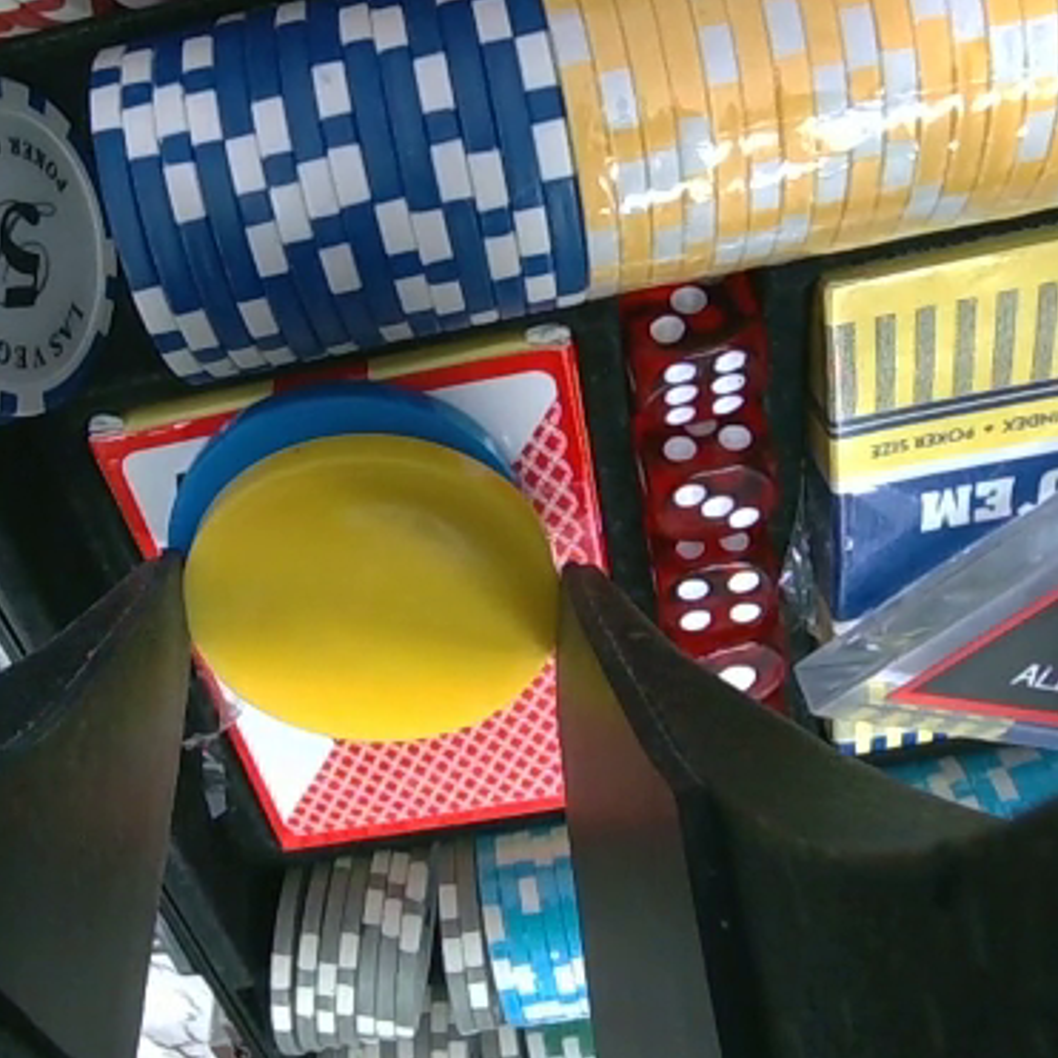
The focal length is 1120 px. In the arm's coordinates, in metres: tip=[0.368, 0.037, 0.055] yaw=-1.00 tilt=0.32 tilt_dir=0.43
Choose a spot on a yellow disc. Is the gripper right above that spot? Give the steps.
Yellow disc: at (372, 580)
Going straight down, the gripper lands at: (379, 590)
Offset right in the image ~ -0.001 m
Offset up in the image ~ 0.006 m
Image right, in the arm's axes = (cos(yaw), sin(yaw)) = (cos(-1.00), sin(-1.00)) = (0.540, -0.841)
Image up, in the arm's axes = (-sin(yaw), cos(yaw)) = (0.841, 0.540)
Move = offset right * image right + offset up * image up = -0.001 * (0.540, -0.841) + 0.006 * (0.841, 0.540) = (0.005, 0.004) m
Target = tip + move = (0.368, 0.037) + (0.005, 0.004) = (0.373, 0.041) m
Length of the move = sqrt(0.005**2 + 0.004**2) = 0.006 m
Lined up (within 0.02 m)? 0.006 < 0.02, so yes
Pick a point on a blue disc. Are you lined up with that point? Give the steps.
Blue disc: at (497, 192)
Going straight down, the gripper lands at: (379, 590)
Offset right in the image ~ 0.013 m
Offset up in the image ~ 0.058 m
Image right, in the arm's axes = (cos(yaw), sin(yaw)) = (cos(-1.00), sin(-1.00)) = (0.540, -0.841)
Image up, in the arm's axes = (-sin(yaw), cos(yaw)) = (0.841, 0.540)
Move = offset right * image right + offset up * image up = 0.013 * (0.540, -0.841) + 0.058 * (0.841, 0.540) = (0.056, 0.020) m
Target = tip + move = (0.368, 0.037) + (0.056, 0.020) = (0.424, 0.057) m
Length of the move = sqrt(0.056**2 + 0.020**2) = 0.059 m
Lined up (within 0.02 m)? 0.059 >= 0.02, so no
